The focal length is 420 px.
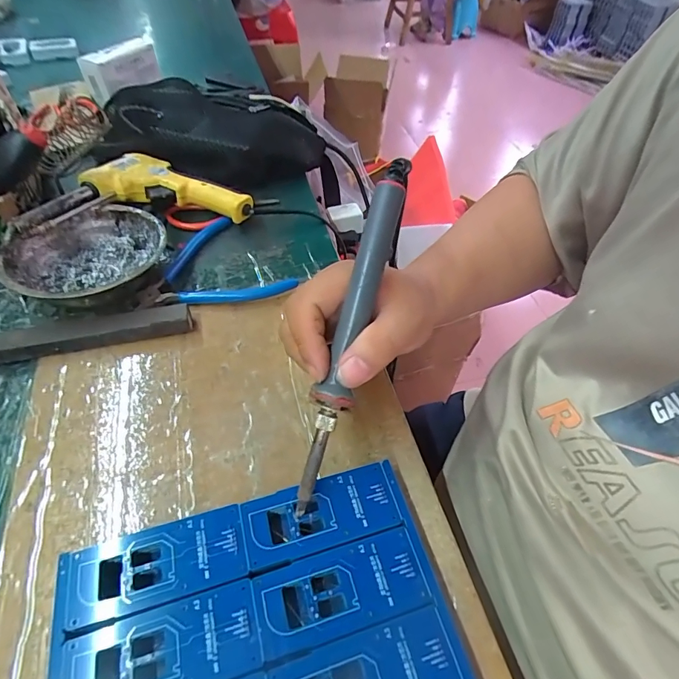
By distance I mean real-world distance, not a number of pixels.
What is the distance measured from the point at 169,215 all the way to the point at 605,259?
1.303 ft

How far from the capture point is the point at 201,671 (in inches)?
7.98

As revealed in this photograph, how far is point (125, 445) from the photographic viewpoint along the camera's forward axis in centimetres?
29.1

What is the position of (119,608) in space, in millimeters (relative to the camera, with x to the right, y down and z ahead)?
(-112, 137, 217)

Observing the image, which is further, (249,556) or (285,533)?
(285,533)

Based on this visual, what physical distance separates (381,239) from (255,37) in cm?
188.1

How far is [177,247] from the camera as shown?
420mm

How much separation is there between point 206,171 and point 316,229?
5.60 inches

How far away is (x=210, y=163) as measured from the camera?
1.514 feet

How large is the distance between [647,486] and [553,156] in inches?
10.01

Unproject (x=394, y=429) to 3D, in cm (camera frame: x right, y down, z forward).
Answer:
(4.0, 6.6, 30.8)

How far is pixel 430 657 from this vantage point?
209 mm

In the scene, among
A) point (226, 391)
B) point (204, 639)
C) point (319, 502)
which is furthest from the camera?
point (226, 391)

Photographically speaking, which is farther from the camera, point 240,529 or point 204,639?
point 240,529

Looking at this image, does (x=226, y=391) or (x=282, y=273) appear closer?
(x=226, y=391)

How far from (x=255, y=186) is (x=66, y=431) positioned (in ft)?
1.025

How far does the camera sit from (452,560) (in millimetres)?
254

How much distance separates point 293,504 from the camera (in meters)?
0.253

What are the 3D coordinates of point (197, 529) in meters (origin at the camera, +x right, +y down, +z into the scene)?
(-0.081, 0.108, 0.242)

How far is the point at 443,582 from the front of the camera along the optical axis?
0.246 metres

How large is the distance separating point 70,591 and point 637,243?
35.6cm

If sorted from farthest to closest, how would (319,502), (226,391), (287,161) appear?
(287,161) > (226,391) > (319,502)

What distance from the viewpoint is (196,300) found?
1.211ft
